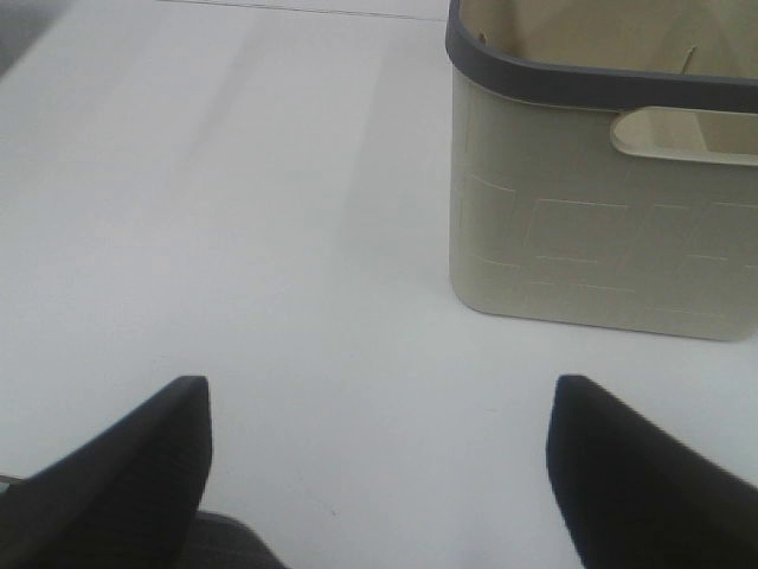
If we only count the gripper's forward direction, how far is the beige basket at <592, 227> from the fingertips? 21.5 cm
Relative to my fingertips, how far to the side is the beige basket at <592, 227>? right: 12.4 cm
